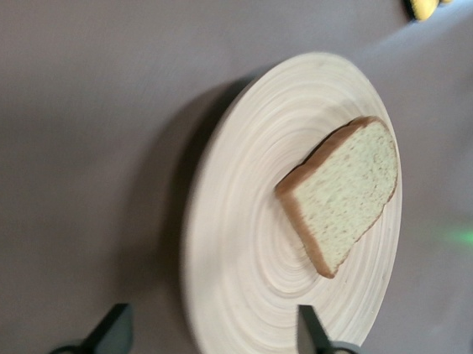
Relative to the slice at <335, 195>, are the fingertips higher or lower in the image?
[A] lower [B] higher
A

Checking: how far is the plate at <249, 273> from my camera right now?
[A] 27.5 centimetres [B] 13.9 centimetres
A

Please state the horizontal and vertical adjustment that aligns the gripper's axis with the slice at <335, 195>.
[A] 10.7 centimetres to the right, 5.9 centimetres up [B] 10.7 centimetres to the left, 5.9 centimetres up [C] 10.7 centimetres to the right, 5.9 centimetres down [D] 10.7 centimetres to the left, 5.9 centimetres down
A

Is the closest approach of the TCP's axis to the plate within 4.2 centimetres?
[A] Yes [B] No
A

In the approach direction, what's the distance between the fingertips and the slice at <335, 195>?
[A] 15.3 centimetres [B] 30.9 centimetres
A

